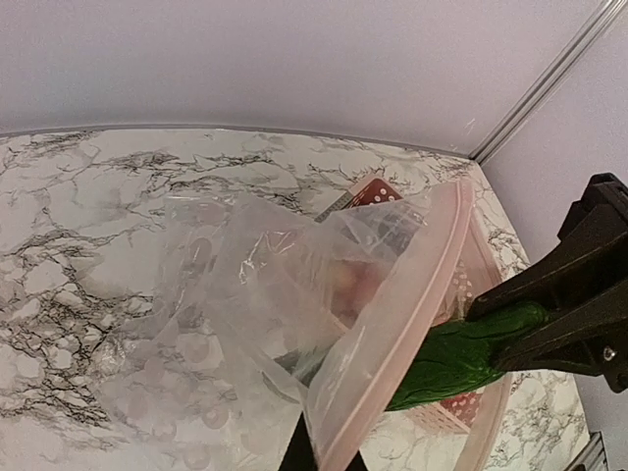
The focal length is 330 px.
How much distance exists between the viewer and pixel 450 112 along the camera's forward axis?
619 mm

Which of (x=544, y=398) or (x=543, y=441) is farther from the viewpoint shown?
(x=544, y=398)

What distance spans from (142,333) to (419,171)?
54.7cm

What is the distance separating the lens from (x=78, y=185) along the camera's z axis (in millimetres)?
355

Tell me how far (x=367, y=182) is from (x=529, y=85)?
0.515 m

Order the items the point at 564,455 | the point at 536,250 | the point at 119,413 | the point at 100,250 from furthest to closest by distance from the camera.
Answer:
1. the point at 536,250
2. the point at 564,455
3. the point at 100,250
4. the point at 119,413

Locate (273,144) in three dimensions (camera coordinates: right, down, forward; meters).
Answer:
(-0.076, -0.156, 0.513)

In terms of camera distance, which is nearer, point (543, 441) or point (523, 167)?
point (543, 441)

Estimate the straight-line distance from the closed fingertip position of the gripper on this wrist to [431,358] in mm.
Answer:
49

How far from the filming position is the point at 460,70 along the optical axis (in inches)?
20.58

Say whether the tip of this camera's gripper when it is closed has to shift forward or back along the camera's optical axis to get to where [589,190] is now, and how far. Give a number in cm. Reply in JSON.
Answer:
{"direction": "forward", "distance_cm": 2.8}

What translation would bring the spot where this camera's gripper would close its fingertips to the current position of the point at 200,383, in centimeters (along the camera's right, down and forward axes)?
(-12.3, 9.1, 21.0)

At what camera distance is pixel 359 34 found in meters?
0.430

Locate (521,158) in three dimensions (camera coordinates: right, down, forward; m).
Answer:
(0.473, -0.197, 0.664)

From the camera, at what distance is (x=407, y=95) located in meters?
0.558

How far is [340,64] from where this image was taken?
1.552ft

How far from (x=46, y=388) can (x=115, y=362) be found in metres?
0.086

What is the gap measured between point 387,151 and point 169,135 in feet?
1.292

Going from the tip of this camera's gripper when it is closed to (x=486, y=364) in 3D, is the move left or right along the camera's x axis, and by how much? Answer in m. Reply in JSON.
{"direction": "right", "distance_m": 0.060}

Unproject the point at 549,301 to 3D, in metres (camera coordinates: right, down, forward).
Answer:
(0.091, 0.024, 0.109)

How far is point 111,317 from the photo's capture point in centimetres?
30.0

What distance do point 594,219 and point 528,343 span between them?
0.210 feet

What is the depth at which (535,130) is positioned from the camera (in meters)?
0.622

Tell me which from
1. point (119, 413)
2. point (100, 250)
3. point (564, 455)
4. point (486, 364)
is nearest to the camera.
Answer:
point (486, 364)

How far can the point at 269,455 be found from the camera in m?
0.285

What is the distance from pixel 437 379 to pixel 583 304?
0.207 feet

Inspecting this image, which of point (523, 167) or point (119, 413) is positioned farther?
point (523, 167)
